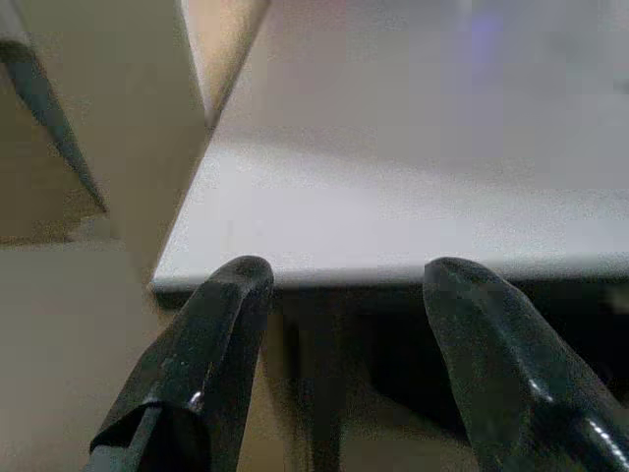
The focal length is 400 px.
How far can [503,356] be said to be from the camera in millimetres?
65

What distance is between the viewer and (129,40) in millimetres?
243

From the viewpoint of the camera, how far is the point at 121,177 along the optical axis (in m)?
0.31

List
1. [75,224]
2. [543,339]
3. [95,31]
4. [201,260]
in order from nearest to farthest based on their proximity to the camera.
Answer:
[543,339], [201,260], [95,31], [75,224]

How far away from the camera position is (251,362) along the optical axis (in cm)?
8.0

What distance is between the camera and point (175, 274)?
0.18 meters

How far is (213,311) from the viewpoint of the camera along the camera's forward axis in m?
0.07

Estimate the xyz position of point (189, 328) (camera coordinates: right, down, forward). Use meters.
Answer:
(-0.021, 0.016, 0.067)

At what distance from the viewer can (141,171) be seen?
30.4 cm

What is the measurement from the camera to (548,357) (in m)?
0.06

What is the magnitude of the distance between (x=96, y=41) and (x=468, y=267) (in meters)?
0.26

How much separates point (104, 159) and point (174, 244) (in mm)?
149

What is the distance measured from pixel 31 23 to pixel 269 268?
24.6 centimetres

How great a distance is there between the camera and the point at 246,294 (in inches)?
3.04

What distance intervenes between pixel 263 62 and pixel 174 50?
8.4 cm

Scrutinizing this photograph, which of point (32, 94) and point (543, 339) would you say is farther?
point (32, 94)

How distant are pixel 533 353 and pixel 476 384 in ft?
0.06

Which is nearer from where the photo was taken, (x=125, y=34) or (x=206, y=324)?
(x=206, y=324)

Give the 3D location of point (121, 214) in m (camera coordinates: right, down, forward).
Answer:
(-0.162, -0.017, 0.332)

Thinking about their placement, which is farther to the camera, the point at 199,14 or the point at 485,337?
the point at 199,14

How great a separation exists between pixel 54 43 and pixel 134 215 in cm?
13.4

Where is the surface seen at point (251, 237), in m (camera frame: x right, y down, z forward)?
(-0.032, 0.001, 0.196)

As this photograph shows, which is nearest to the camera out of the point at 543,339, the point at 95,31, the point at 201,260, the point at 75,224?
the point at 543,339
